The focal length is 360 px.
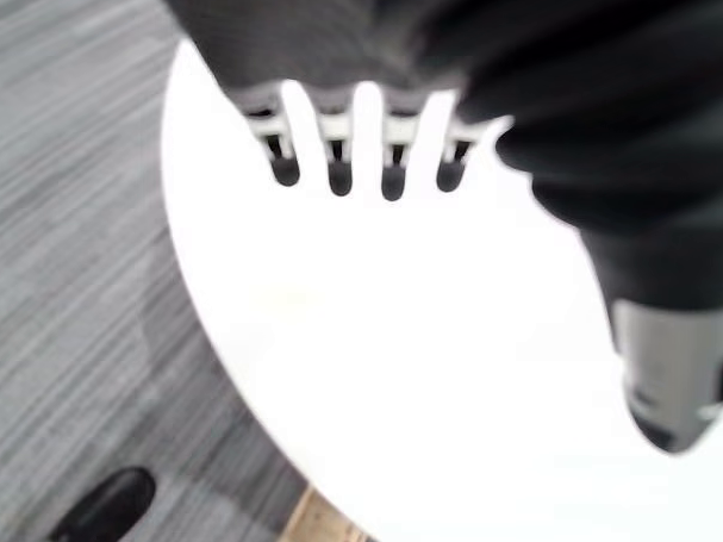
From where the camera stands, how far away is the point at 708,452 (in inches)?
8.34

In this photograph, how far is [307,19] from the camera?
62 mm

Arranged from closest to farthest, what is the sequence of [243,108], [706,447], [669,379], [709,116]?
[709,116] < [669,379] < [243,108] < [706,447]

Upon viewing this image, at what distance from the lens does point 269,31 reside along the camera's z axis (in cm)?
6.6

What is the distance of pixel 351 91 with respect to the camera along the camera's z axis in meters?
0.09

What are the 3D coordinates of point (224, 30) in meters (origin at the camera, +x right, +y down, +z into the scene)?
(-0.025, -0.043, 0.067)

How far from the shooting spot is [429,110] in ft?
0.99

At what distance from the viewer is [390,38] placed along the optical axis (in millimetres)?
61

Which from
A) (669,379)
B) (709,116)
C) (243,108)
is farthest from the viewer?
(243,108)

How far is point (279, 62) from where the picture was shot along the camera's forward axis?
0.247 ft

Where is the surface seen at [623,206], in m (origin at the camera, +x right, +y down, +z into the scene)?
(0.039, -0.010, 0.053)

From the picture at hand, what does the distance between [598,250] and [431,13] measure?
0.151 ft

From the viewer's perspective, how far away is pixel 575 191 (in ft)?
0.20

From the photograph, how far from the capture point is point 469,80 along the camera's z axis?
6.2 cm

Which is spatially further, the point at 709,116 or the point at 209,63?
the point at 209,63

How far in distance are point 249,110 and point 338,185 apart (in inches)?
2.58

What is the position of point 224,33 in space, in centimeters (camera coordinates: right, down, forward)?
(-2.5, -4.4, 6.8)

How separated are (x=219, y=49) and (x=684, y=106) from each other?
7.7 centimetres

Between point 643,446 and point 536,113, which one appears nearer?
point 536,113

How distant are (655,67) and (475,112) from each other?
3.0 cm

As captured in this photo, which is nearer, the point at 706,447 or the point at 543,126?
the point at 543,126

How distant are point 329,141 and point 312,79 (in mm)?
52
